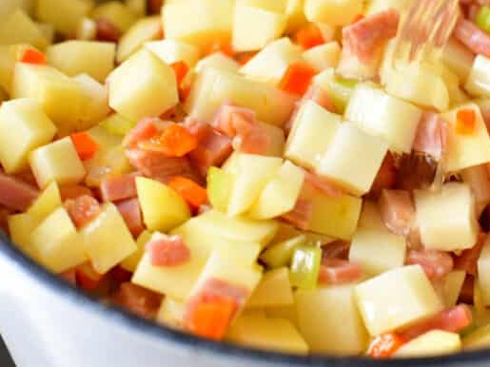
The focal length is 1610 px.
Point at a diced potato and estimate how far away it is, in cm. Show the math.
Pixel: (396, 299)
Endpoints: (360, 311), (433, 287)
Span in the image = √((433 - 360)² + (311 - 287)²) = 77 px
Real span ≈ 1.8 cm
Depth = focal length × real span / span in the image = 1610 × 1.8 / 77 = 37.6 cm
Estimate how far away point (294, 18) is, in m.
0.455
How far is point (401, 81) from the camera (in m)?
0.419
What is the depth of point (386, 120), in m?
0.405
